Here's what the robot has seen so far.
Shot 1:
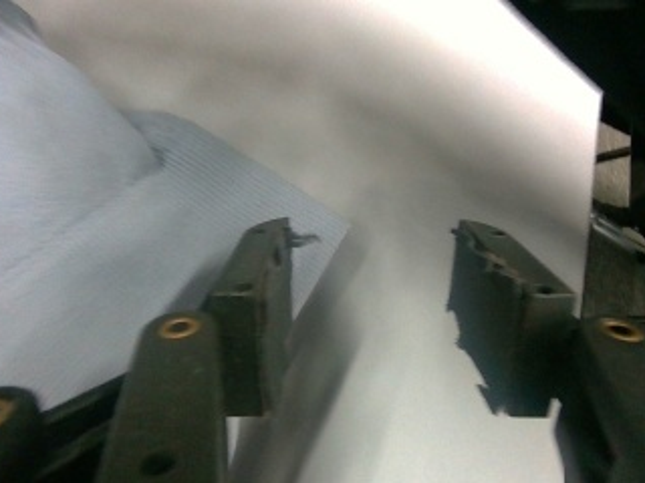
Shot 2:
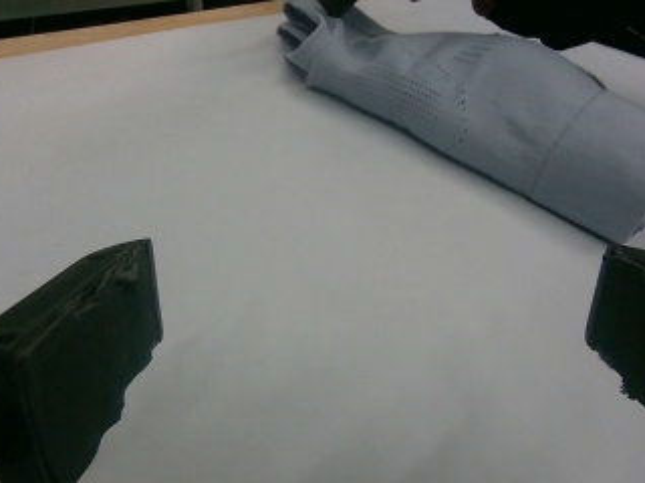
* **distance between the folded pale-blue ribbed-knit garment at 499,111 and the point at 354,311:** 0.158 m
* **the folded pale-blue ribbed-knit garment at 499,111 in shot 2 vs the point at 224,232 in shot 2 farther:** the folded pale-blue ribbed-knit garment at 499,111 in shot 2
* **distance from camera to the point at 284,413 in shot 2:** 0.151 m
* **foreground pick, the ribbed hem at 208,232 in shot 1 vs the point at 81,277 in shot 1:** the point at 81,277 in shot 1
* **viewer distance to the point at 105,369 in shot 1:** 0.099 m
